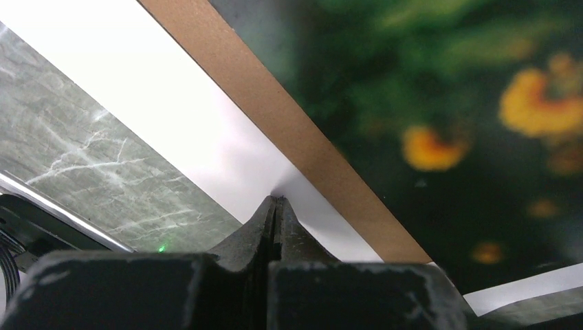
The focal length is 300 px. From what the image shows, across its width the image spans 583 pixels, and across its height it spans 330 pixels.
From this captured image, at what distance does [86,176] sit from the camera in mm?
161

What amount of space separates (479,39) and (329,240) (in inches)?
4.42

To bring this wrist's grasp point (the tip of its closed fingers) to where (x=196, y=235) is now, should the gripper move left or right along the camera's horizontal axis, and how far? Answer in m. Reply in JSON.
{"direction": "left", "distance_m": 0.050}

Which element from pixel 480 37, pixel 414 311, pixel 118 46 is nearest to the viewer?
pixel 414 311

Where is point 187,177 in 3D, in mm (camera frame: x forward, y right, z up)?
(150, -52, -5)

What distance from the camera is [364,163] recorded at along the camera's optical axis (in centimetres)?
12.7

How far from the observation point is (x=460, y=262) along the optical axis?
15.4 cm

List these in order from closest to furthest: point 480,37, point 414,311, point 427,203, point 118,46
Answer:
1. point 414,311
2. point 480,37
3. point 118,46
4. point 427,203

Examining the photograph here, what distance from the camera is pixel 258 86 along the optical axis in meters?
0.114

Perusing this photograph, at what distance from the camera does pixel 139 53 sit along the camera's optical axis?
11.4cm

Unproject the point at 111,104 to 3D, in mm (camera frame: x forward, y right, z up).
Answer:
(130, -79, 28)

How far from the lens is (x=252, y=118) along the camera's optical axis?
12.3cm

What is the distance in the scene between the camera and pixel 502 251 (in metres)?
0.146

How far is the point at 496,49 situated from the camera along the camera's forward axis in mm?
94

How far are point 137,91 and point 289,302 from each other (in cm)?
12.2

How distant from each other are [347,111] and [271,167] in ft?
0.145

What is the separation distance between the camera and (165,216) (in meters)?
0.171

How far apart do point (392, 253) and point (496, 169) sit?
67 mm

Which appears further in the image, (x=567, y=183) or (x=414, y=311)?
(x=567, y=183)

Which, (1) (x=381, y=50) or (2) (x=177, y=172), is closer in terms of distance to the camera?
(1) (x=381, y=50)

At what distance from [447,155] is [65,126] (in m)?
0.174

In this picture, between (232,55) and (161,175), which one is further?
(161,175)

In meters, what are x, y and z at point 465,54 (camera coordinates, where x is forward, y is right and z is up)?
(0.096, 0.057, 0.037)

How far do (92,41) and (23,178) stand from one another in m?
0.111

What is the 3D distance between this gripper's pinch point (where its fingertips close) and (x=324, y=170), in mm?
31

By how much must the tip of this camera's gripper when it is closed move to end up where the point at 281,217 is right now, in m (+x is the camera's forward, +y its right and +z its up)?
(-0.036, 0.003, -0.002)

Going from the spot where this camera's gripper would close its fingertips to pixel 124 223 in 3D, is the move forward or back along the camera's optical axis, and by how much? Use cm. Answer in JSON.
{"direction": "forward", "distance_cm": 3.2}
